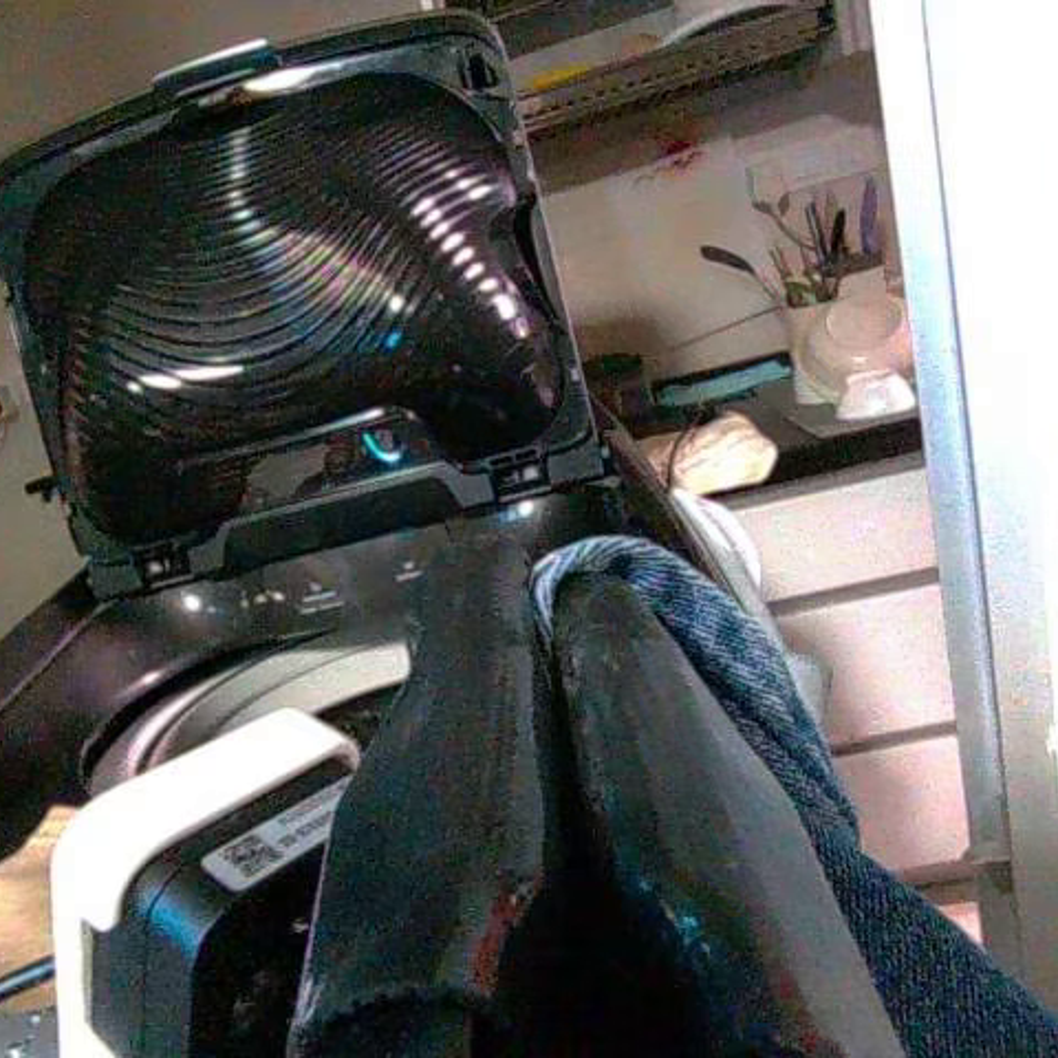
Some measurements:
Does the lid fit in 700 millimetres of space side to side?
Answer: yes
